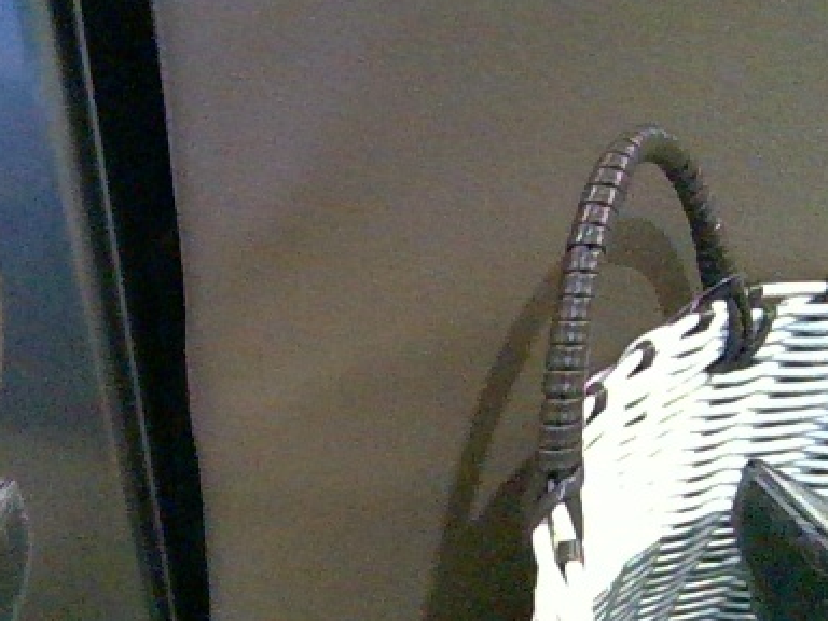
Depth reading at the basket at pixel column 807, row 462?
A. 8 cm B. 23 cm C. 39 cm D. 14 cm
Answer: C.
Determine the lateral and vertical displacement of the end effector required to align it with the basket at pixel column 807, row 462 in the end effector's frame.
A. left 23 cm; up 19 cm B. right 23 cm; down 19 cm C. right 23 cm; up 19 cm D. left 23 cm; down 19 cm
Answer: B.
